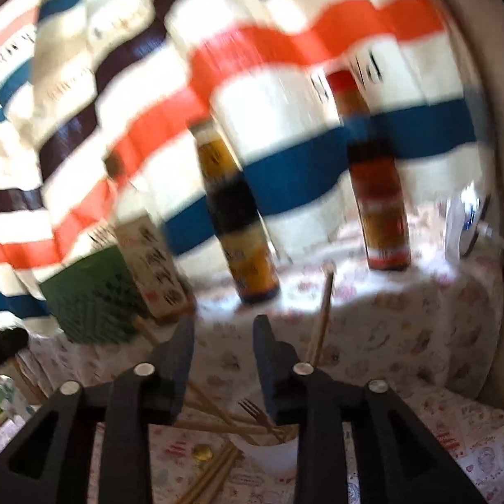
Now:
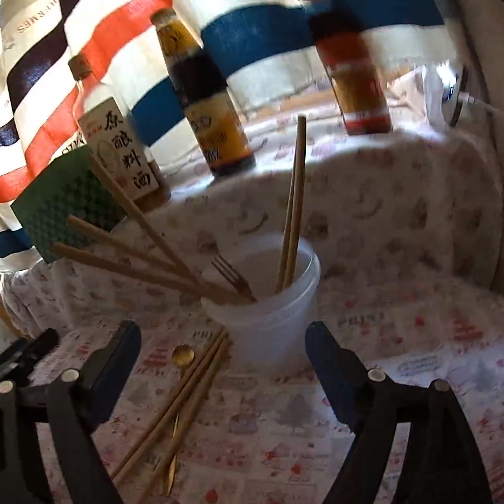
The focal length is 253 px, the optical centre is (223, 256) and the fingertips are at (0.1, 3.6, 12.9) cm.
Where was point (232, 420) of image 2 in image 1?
out of view
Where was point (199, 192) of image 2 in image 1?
[227, 317]
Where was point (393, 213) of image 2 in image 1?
[398, 344]
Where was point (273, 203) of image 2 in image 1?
[295, 337]
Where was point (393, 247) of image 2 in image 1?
[394, 368]
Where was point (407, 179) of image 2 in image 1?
[415, 317]
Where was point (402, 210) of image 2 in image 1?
[407, 341]
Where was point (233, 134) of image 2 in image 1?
[263, 267]
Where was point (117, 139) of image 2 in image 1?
[150, 255]
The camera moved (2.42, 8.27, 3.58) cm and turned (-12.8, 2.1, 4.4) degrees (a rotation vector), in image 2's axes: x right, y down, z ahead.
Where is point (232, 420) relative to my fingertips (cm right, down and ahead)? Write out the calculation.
Match in image 1: out of view, so can't triangulate
Estimated depth: about 18.8 cm
Right of the camera: about 0.7 cm
Down from the camera: about 14.3 cm
From the fingertips = (right, down, depth) - fingertips = (0.7, 14.3, 18.8) - (0.1, 3.6, 12.9) = (0.6, 10.7, 5.9) cm
Would the fingertips close on that exact spot? no
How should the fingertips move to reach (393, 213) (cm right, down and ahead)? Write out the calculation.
Match in image 1: (398, 344)
Lens distortion: too large to triangulate
Estimated depth: about 23.3 cm
Right of the camera: about 18.9 cm
Down from the camera: about -4.9 cm
From the fingertips = (right, down, depth) - fingertips = (18.9, -4.9, 23.3) - (0.1, 3.6, 12.9) = (18.8, -8.5, 10.4) cm
Would the fingertips close on that exact spot? no
